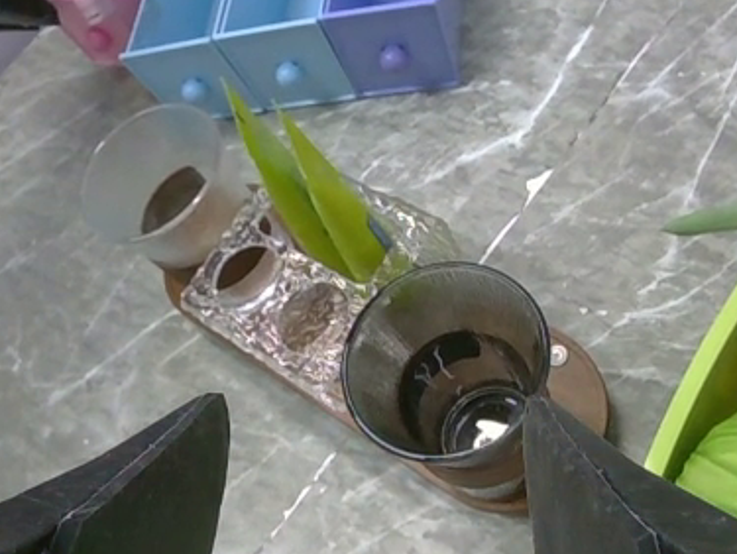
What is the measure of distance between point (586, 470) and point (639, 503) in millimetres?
13

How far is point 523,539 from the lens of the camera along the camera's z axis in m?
0.383

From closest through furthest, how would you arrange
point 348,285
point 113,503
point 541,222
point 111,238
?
1. point 113,503
2. point 348,285
3. point 111,238
4. point 541,222

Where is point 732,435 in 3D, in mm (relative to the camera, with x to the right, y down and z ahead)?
(140, 61, 289)

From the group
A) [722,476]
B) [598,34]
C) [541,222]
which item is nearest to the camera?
[722,476]

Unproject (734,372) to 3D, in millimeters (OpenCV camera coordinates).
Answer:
(158, 41, 326)

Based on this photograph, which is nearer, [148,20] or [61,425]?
[61,425]

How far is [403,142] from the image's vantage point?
52.7cm

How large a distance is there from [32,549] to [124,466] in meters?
0.028

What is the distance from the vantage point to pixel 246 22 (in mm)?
557

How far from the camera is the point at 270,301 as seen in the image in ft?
1.216

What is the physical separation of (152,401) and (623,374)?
0.963 ft

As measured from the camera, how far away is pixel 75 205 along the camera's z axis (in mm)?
610

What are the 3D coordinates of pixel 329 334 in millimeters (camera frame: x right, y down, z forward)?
(-18, 27, 350)

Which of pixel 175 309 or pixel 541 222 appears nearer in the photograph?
pixel 541 222

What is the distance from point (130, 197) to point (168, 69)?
0.155m

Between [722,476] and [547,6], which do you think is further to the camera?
[547,6]

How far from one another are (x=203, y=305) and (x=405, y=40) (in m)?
0.224

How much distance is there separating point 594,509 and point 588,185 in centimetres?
39.4

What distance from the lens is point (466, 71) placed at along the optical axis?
53.5 cm

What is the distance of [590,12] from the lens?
1.711 feet

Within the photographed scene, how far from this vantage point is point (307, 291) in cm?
36.6

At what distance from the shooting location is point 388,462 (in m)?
0.426
